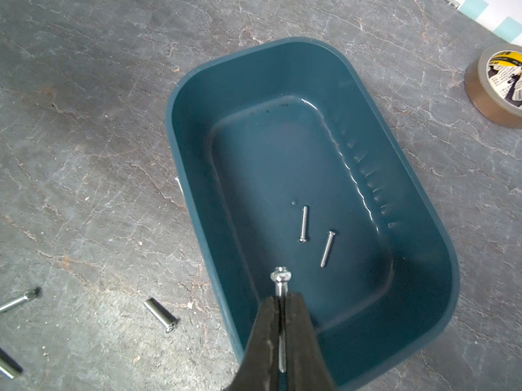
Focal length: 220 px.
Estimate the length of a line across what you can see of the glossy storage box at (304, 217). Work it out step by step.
Real size ≈ 16.9 cm
Endpoints: (201, 251), (417, 180)
Size in the image = √((417 - 201)² + (251 - 180)²) = 227 px
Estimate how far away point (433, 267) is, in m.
0.168
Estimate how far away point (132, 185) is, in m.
0.224
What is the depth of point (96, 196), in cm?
21.9
